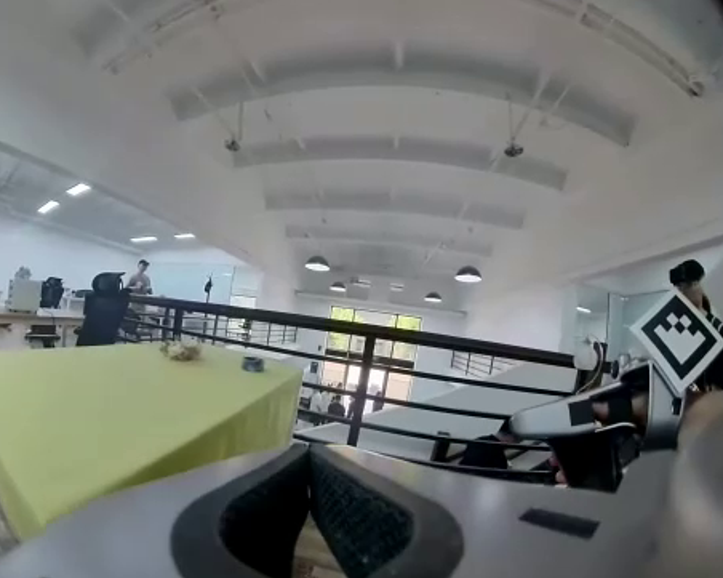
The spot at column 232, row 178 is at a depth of 391 cm.
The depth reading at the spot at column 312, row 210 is 534 cm.
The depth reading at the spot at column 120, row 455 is 18 cm.
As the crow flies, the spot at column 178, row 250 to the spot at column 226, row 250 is 224 cm.
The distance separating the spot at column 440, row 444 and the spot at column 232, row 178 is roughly 523 cm.
